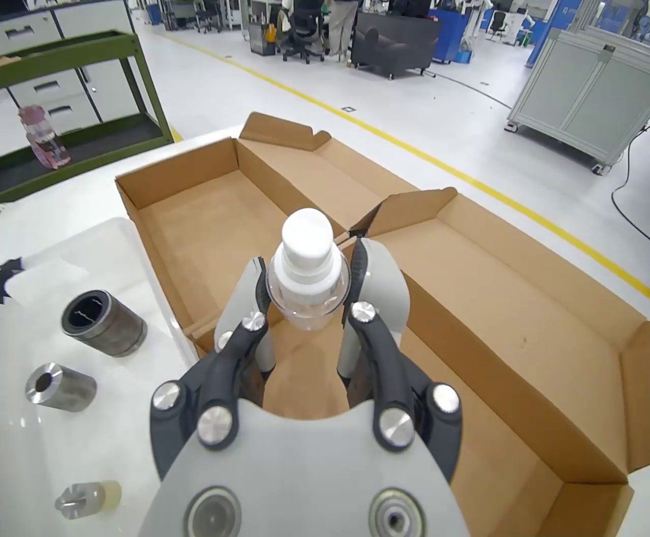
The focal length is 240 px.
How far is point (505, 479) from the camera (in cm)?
20.0
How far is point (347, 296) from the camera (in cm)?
10.7
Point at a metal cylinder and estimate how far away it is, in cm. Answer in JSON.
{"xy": [60, 387], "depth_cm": 20.7}
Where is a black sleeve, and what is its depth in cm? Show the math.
Location: (103, 323)
Edge pixels: (69, 303), (140, 344)
Size in pixels = sqrt((140 - 69)^2 + (344 - 303)^2) = 82 px
True size ≈ 8.2 cm
Depth = focal length * true size / size in pixels = 240 * 8.2 / 82 = 24.0 cm
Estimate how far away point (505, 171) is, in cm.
157.4
